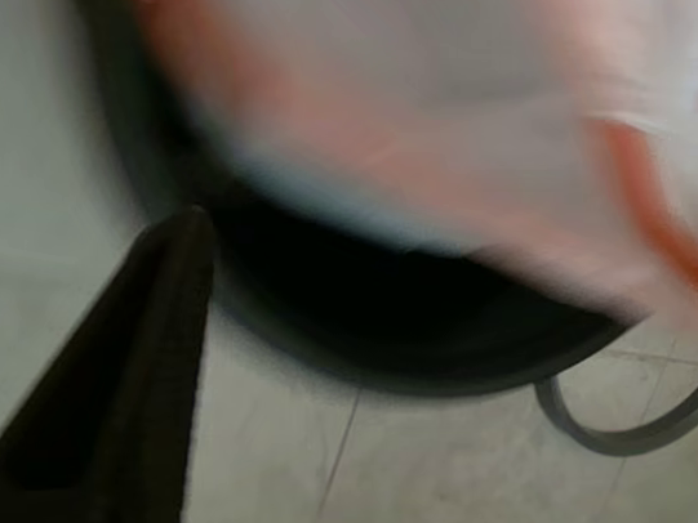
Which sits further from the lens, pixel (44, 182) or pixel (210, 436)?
Pixel (210, 436)
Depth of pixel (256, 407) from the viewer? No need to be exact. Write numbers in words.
Fifty-eight centimetres
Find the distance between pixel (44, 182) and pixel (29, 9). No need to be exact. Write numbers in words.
Nine centimetres
